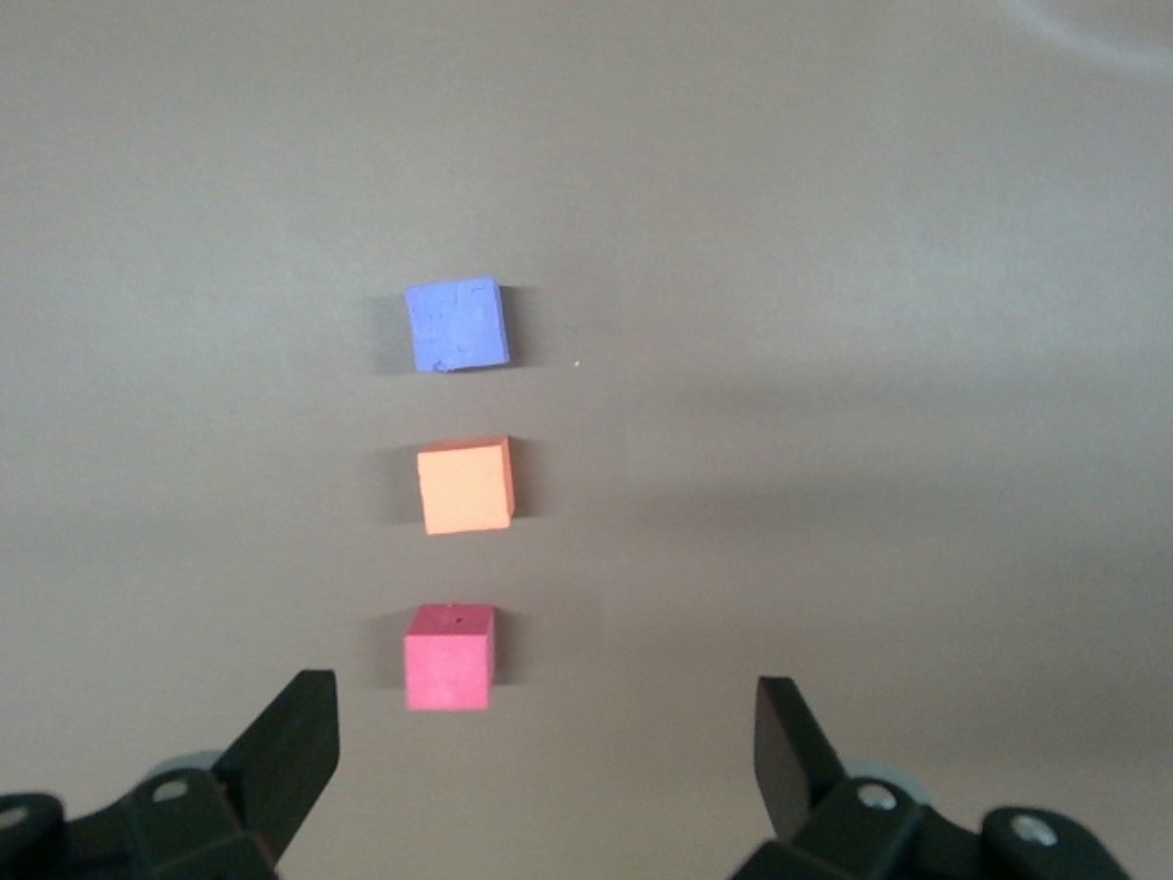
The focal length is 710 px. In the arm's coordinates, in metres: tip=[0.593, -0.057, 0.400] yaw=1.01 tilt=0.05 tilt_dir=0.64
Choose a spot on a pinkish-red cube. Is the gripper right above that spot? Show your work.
Pinkish-red cube: at (449, 637)
Spot straight below the gripper: (555, 472)
Offset right in the picture ≈ -0.079 m
Offset up in the picture ≈ -0.113 m
Picture right, in the arm's axes = (cos(yaw), sin(yaw)) = (cos(1.01), sin(1.01)) = (0.532, 0.847)
Picture up, in the arm's axes = (-sin(yaw), cos(yaw)) = (-0.847, 0.532)
Move = offset right × picture right + offset up × picture up = -0.079 × (0.532, 0.847) + (-0.113) × (-0.847, 0.532) = (0.054, -0.127) m
Goal = tip + move = (0.593, -0.057) + (0.054, -0.127) = (0.647, -0.184) m
Length of the move = √(0.054² + (-0.127)²) = 0.138 m
Lined up (within 0.02 m)? 0.138 ≥ 0.02, so no
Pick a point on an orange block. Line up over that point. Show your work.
Orange block: at (466, 475)
Spot straight below the gripper: (555, 472)
Offset right in the picture ≈ -0.062 m
Offset up in the picture ≈ 0.007 m
Picture right, in the arm's axes = (cos(yaw), sin(yaw)) = (cos(1.01), sin(1.01)) = (0.532, 0.847)
Picture up, in the arm's axes = (-sin(yaw), cos(yaw)) = (-0.847, 0.532)
Move = offset right × picture right + offset up × picture up = -0.062 × (0.532, 0.847) + 0.007 × (-0.847, 0.532) = (-0.039, -0.049) m
Goal = tip + move = (0.593, -0.057) + (-0.039, -0.049) = (0.554, -0.106) m
Length of the move = √((-0.039)² + (-0.049)²) = 0.063 m
Already lined up (within 0.02 m)? 0.063 ≥ 0.02, so no
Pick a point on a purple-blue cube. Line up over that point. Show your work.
Purple-blue cube: at (459, 319)
Spot straight below the gripper: (555, 472)
Offset right in the picture ≈ -0.063 m
Offset up in the picture ≈ 0.115 m
Picture right, in the arm's axes = (cos(yaw), sin(yaw)) = (cos(1.01), sin(1.01)) = (0.532, 0.847)
Picture up, in the arm's axes = (-sin(yaw), cos(yaw)) = (-0.847, 0.532)
Move = offset right × picture right + offset up × picture up = -0.063 × (0.532, 0.847) + 0.115 × (-0.847, 0.532) = (-0.131, 0.008) m
Goal = tip + move = (0.593, -0.057) + (-0.131, 0.008) = (0.462, -0.049) m
Length of the move = √((-0.131)² + 0.008²) = 0.131 m
Already lined up (within 0.02 m)? 0.131 ≥ 0.02, so no
